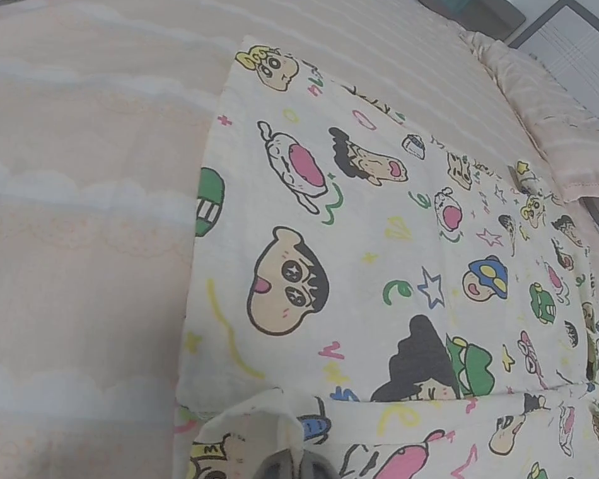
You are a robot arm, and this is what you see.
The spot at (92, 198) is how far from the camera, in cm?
Close to 11.7 centimetres.
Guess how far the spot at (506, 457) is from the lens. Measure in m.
Estimated at 0.139 metres.
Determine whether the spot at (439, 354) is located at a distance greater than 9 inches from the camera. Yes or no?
No
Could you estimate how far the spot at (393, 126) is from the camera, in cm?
About 27.0 centimetres.
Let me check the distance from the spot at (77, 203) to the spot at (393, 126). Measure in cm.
Just about 24.2 centimetres.
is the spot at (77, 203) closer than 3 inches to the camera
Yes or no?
No
